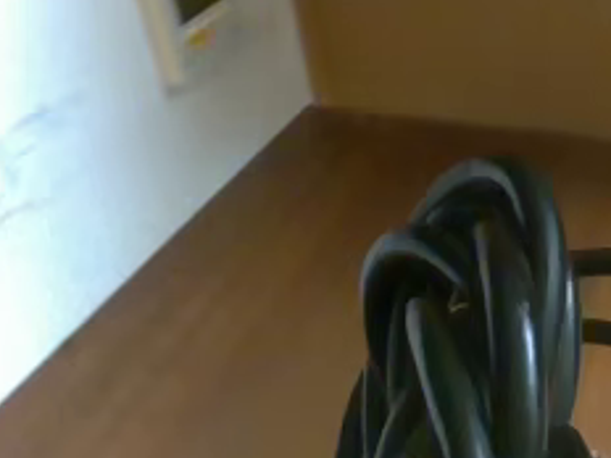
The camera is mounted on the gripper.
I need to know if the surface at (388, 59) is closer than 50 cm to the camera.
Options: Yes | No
No
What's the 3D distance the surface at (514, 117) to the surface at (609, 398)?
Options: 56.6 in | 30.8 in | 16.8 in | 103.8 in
16.8 in
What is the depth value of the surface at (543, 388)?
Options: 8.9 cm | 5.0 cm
8.9 cm
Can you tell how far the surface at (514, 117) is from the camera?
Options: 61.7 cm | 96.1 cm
96.1 cm
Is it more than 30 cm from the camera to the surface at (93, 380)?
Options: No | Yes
Yes
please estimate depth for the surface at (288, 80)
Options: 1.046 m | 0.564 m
1.046 m
